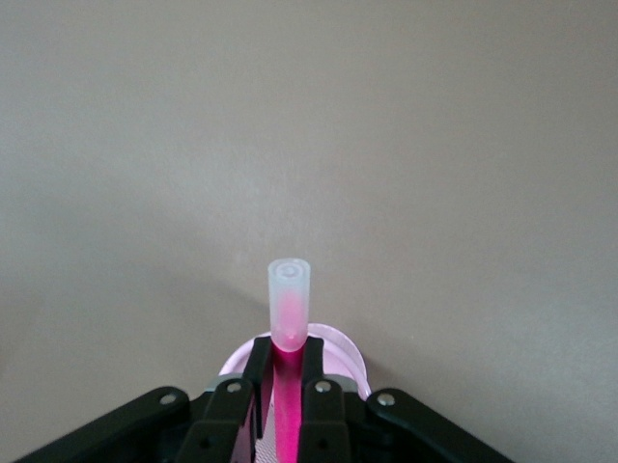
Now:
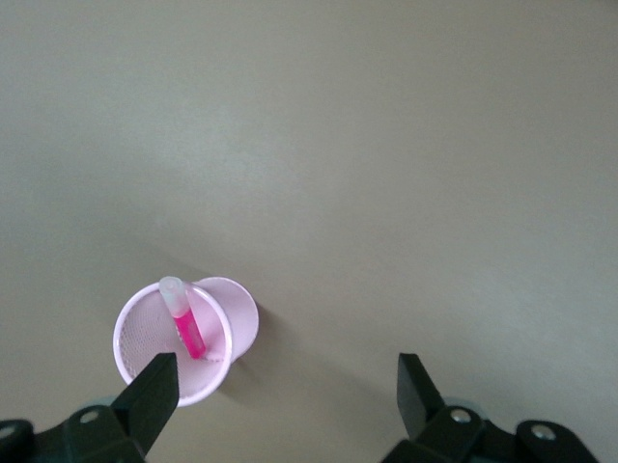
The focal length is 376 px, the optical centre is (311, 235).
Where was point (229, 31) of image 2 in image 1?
[316, 42]
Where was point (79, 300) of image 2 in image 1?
[142, 354]
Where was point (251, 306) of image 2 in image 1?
[358, 356]
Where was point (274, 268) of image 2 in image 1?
[383, 311]
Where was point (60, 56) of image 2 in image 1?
[129, 78]
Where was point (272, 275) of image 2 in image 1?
[381, 320]
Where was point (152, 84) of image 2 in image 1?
[229, 102]
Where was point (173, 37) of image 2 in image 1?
[253, 51]
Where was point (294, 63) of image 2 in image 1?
[393, 72]
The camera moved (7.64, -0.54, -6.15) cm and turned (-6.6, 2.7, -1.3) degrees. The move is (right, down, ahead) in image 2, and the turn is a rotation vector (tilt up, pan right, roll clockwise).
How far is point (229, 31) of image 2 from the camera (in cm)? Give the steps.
In image 1: (316, 42)
Lens distortion: small
With the camera's turn undone = (316, 42) rotated by (6.6, -2.7, 1.3) degrees = (303, -17)
Disparity in x = 303 - 229 = 74 px
Pixels from centre = 303 - 311 = -8 px
Depth = (focal length * move right - pixels from centre * move ahead) / disparity = (376 * 7.64 - (-8) * (-6.15)) / 74 = (2872.64 - 49.2) / 74 = 2823.44 / 74 = 38.2 cm
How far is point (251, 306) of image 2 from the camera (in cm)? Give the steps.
In image 1: (358, 356)
Lens distortion: small
With the camera's turn undone = (358, 356) rotated by (6.6, -2.7, 1.3) degrees = (337, 310)
Disparity in x = 337 - 251 = 86 px
Pixels from centre = 337 - 311 = 26 px
Depth = (focal length * move right - pixels from centre * move ahead) / disparity = (376 * 7.64 - 26 * (-6.15)) / 86 = (2872.64 - (-159.9)) / 86 = 3032.54 / 86 = 35.3 cm
